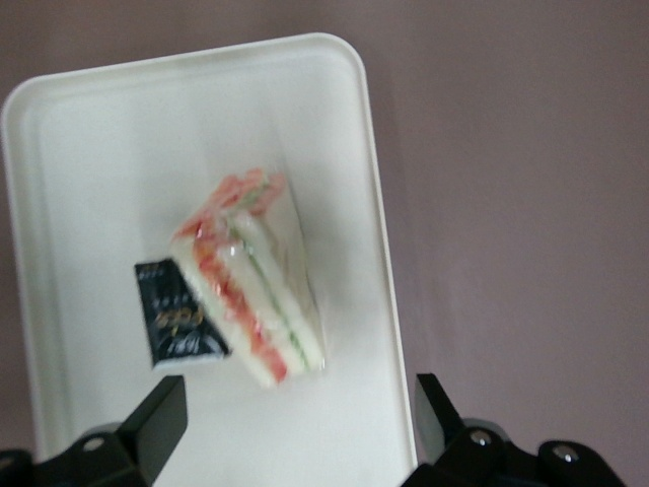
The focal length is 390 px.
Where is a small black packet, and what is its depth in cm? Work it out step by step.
Pixel: (177, 309)
Edge pixels: (172, 258), (191, 359)
Apparent span = sqrt((191 - 172)^2 + (359 - 258)^2) = 103 px
True span ≈ 6.8 cm
Distance from the camera = focal length * true span / apparent span = 390 * 6.8 / 103 = 25.7 cm
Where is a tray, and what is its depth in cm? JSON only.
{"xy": [92, 131], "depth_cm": 29.0}
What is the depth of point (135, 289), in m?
0.288
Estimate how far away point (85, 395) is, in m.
0.288
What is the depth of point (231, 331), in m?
0.222
